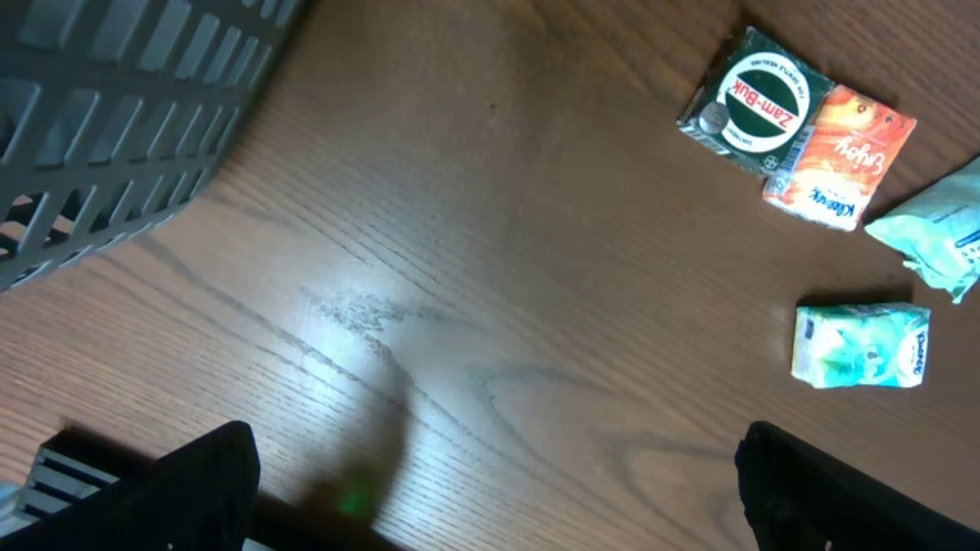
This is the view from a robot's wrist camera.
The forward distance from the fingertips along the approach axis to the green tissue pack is 8 in.
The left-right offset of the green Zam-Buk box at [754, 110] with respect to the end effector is 6 in right.
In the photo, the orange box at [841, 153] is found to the right of the gripper.
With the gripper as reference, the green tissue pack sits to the right.
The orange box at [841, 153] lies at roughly 11 in from the camera.
